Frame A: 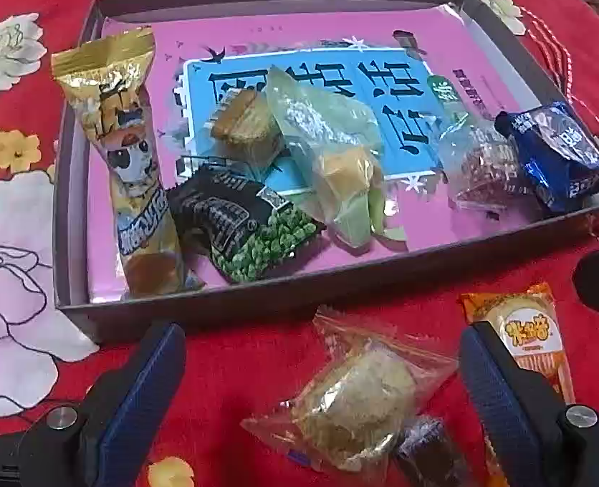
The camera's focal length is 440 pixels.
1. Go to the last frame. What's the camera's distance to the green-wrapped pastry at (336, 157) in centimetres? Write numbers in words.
Twenty centimetres.
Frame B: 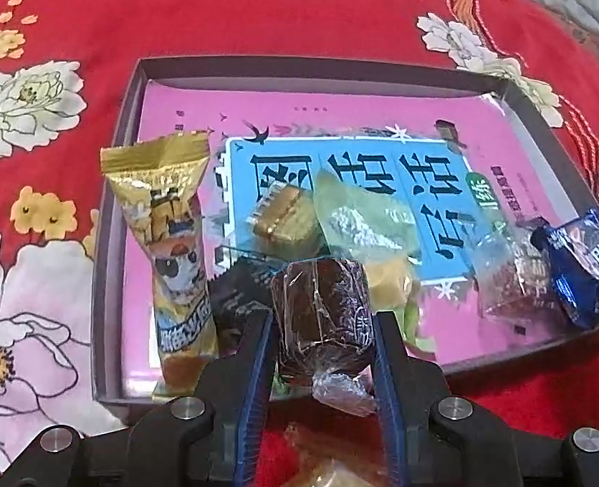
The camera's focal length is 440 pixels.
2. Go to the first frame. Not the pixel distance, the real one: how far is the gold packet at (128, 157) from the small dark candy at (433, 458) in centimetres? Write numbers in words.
Seventeen centimetres.
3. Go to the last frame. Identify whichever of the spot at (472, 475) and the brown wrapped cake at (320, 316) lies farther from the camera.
The brown wrapped cake at (320, 316).
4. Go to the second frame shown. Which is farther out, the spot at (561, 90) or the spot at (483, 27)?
The spot at (483, 27).
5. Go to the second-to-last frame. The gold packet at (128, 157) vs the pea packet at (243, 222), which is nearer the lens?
The gold packet.
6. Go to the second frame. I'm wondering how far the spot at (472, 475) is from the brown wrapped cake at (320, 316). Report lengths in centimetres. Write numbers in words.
Six centimetres.
